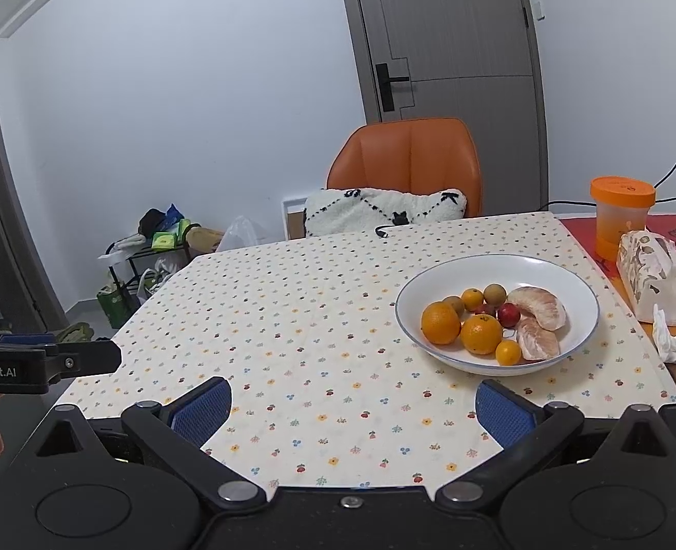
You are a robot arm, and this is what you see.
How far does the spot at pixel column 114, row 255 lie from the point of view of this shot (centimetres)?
Looks like 197.0 cm.

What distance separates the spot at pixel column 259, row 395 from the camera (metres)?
Close to 0.353 m.

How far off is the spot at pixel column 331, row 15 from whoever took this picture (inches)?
Looks like 59.7 in.

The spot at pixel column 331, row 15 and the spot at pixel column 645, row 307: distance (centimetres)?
178.7 cm or so.

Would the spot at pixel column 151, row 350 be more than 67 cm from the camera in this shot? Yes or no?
No

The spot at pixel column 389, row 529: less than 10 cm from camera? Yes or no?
Yes

